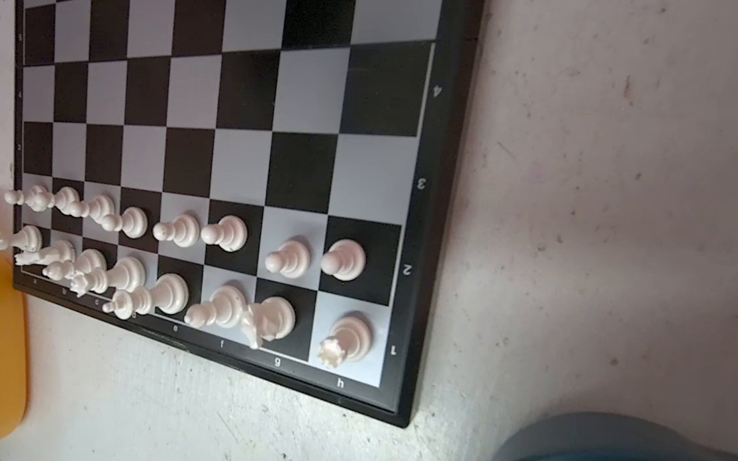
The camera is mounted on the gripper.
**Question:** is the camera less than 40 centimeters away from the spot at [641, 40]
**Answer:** Yes

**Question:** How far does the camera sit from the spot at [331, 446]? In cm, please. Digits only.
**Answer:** 21.6

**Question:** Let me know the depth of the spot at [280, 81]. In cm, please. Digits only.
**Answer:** 20.3

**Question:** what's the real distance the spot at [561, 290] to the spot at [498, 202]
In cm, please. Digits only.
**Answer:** 3.8

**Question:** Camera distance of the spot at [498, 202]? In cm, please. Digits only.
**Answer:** 19.6

